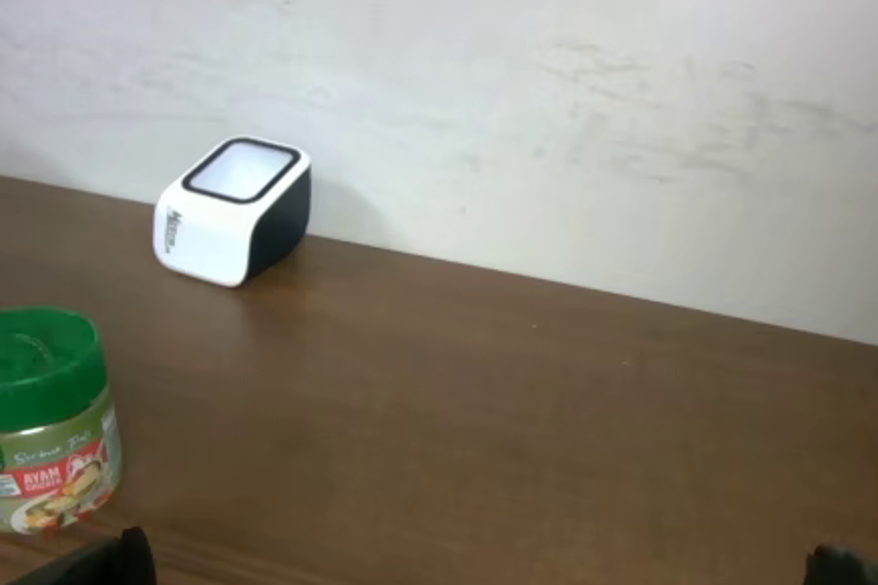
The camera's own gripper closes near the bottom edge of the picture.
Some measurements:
Question: Do you know how far the fingertips are from the green can at pixel (13, 362)?
Answer: ~253 mm

